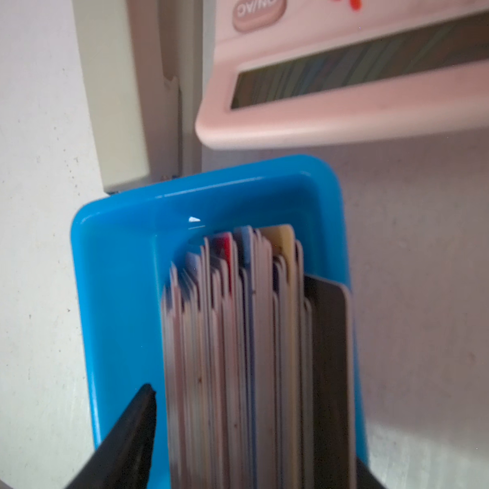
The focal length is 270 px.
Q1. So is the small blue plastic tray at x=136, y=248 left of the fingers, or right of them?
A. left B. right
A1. A

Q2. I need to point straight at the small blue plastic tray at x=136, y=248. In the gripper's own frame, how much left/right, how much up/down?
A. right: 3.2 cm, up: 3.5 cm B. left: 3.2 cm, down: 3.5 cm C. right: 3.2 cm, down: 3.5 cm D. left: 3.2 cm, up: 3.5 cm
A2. D

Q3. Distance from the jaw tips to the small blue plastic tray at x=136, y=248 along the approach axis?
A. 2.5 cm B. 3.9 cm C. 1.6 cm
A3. B

